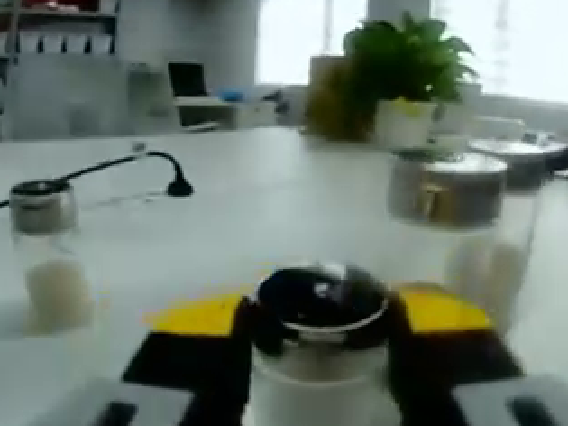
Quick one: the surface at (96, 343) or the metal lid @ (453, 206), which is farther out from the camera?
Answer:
The surface at (96, 343).
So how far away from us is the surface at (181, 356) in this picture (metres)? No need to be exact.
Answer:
0.08 metres.
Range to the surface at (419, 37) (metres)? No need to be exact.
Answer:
0.86 metres.
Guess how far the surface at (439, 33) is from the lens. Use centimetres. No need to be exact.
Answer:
84 centimetres.
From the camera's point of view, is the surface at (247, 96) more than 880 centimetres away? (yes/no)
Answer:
No.
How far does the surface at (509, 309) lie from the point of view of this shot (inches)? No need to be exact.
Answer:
8 inches.
